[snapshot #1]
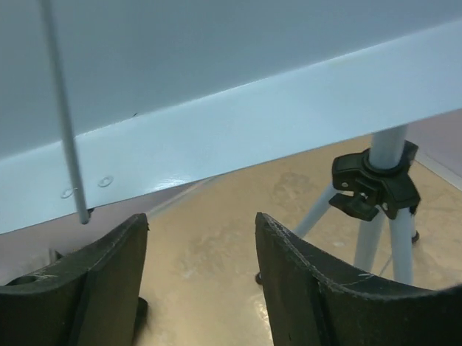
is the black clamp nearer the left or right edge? right
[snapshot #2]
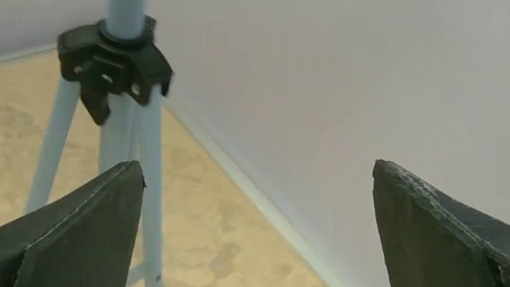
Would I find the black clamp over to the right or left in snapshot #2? left
